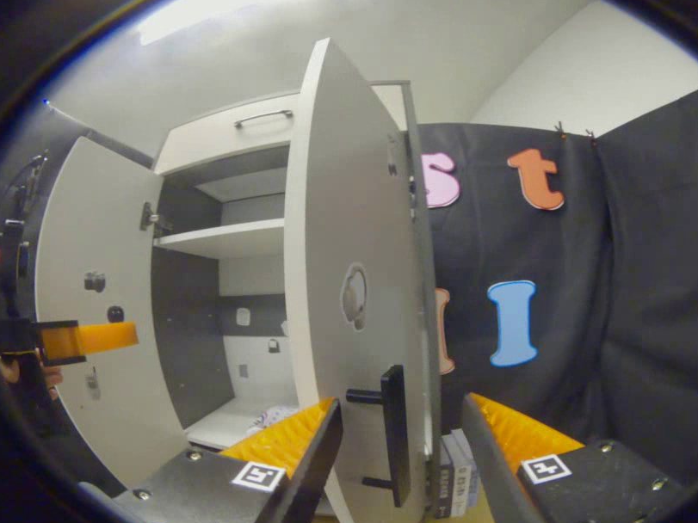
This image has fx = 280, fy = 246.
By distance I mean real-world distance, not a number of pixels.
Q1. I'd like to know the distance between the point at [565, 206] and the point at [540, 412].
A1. Roughly 86.7 centimeters

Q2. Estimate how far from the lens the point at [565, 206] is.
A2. Roughly 76.7 centimeters

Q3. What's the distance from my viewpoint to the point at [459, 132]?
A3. Roughly 99.1 centimeters

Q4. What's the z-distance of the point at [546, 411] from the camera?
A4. Roughly 65.2 centimeters

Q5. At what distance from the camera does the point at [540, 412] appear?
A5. Roughly 65.8 centimeters

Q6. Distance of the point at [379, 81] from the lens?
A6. Roughly 49.3 centimeters

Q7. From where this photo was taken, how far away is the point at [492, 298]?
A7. Roughly 79.2 centimeters

